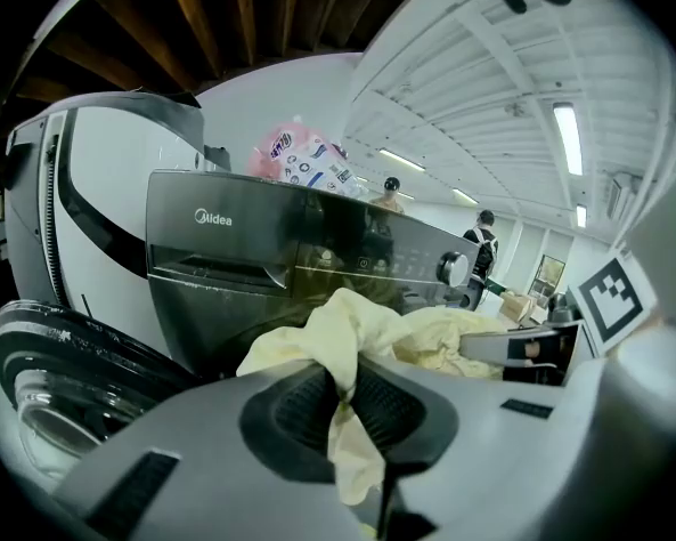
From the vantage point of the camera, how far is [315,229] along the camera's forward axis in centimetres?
19.3

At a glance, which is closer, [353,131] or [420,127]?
[420,127]

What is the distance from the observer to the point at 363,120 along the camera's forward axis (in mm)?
2408

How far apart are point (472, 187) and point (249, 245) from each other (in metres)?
5.238

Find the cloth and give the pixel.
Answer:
(350, 341)

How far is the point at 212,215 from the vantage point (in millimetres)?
161

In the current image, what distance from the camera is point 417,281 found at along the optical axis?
267 millimetres

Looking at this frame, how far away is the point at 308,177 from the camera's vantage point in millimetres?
327

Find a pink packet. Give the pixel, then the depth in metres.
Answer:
(299, 161), 0.324 metres

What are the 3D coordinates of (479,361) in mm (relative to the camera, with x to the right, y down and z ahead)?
(148, 96, 137)

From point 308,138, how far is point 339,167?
0.361 feet

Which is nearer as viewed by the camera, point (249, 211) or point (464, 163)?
point (249, 211)

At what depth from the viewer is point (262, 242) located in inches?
7.22

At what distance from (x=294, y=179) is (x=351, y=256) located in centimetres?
23.5

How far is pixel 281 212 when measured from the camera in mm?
178

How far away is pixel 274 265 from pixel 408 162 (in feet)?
14.630

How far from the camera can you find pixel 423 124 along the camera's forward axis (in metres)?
2.008

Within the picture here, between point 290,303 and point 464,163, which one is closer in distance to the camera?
point 290,303

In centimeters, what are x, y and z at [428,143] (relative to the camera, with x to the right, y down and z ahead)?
(162.3, -230.4, 246.5)
